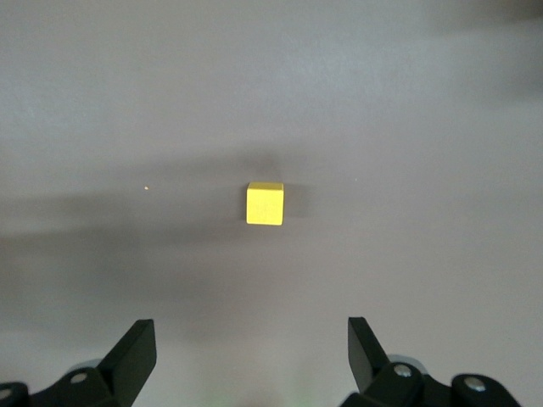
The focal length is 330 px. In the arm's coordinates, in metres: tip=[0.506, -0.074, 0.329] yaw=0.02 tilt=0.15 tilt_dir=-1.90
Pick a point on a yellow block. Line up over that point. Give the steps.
Yellow block: pixel (265, 195)
Where the gripper would land: (274, 193)
Error right in the image ≈ -0.012 m
Error up in the image ≈ -0.003 m
Image right, in the arm's axes = (cos(yaw), sin(yaw)) = (cos(0.02), sin(0.02)) = (1.000, 0.020)
Image up, in the arm's axes = (-sin(yaw), cos(yaw)) = (-0.020, 1.000)
Move = error right × image right + error up × image up = -0.012 × (1.000, 0.020) + (-0.003) × (-0.020, 1.000) = (-0.012, -0.003) m
Target = tip + move = (0.506, -0.074) + (-0.012, -0.003) = (0.494, -0.077) m
Length of the move = √((-0.012)² + (-0.003)²) = 0.012 m
Lined up to begin with (within 0.02 m)? 0.012 < 0.02, so yes
